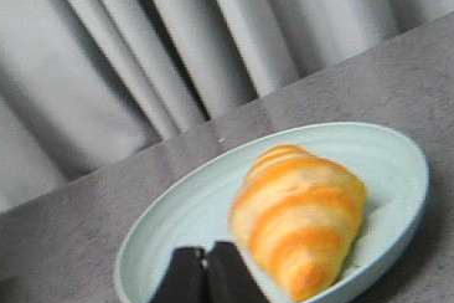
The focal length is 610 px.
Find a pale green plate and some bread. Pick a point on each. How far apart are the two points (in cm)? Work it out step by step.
Pale green plate: pixel (189, 214), depth ≈ 45.3 cm
Bread: pixel (297, 214), depth ≈ 32.9 cm
Difference across the image ≈ 6.6 cm
Depth difference = 45.3 - 32.9 = 12.4 cm
Distance = √(difference across the image² + depth difference²) = √(6.6² + 12.4²) = 14.0 cm
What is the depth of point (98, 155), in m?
0.672
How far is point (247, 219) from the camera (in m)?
0.351
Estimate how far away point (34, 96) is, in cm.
64.4
